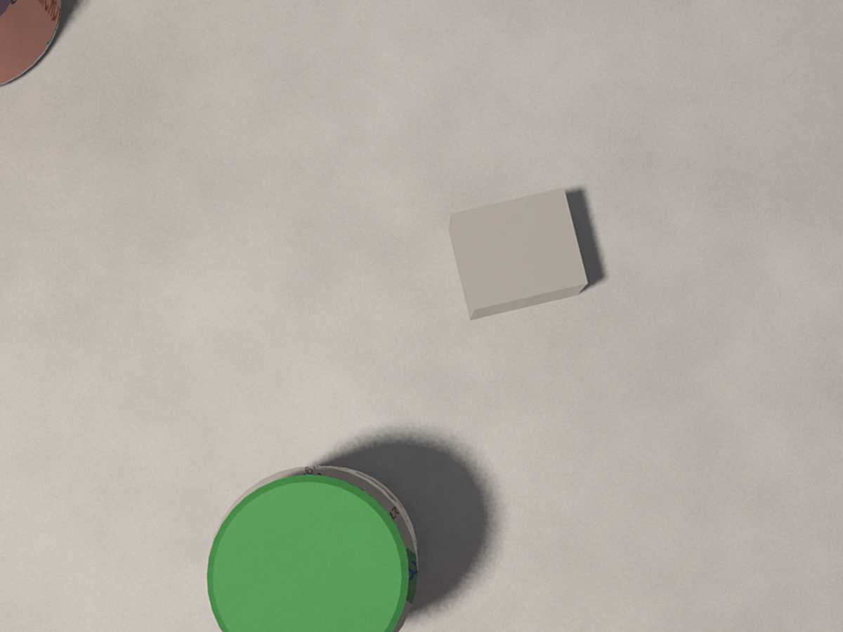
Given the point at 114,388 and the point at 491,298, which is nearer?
the point at 491,298

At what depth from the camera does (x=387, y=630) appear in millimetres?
397

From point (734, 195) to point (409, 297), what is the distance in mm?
122

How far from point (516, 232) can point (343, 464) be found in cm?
10.3

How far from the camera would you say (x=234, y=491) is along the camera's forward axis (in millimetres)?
508

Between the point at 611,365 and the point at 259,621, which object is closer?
the point at 259,621

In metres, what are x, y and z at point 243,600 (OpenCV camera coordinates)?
(-0.049, 0.078, 0.398)

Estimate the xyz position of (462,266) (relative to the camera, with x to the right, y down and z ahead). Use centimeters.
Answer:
(1.4, -1.7, 48.6)

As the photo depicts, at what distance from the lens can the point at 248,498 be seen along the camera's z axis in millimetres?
402

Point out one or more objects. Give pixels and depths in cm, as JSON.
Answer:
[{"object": "block", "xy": [517, 253], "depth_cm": 48.2}]

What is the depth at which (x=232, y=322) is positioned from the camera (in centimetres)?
51.4

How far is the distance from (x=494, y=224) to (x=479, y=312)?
0.105ft

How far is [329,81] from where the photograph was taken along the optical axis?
1.716ft

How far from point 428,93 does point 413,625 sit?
18.8 cm

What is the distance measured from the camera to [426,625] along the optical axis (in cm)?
50.3

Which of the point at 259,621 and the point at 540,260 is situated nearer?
the point at 259,621

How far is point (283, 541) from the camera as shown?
39.9 centimetres

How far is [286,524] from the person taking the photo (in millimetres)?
400
